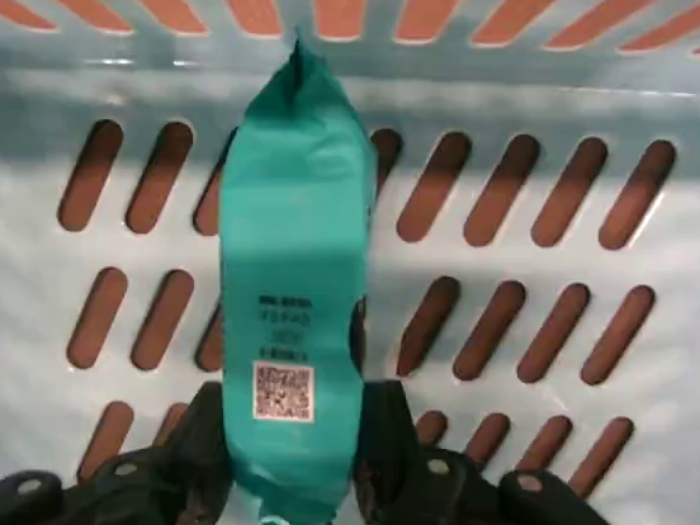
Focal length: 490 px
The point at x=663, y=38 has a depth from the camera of 0.119 m.
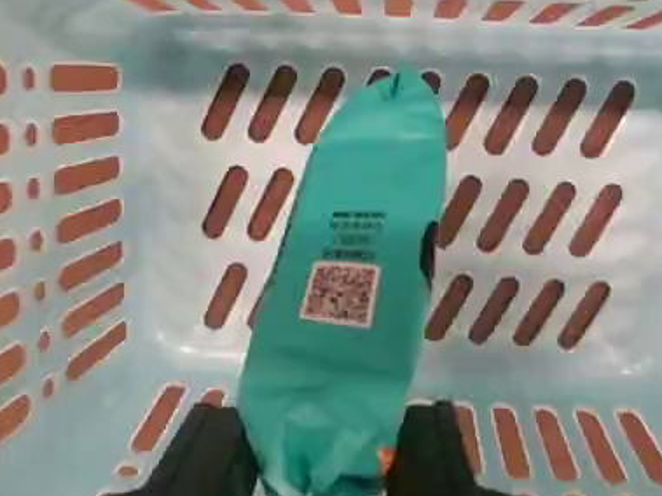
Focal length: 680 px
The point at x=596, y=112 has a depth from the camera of 0.295 m.
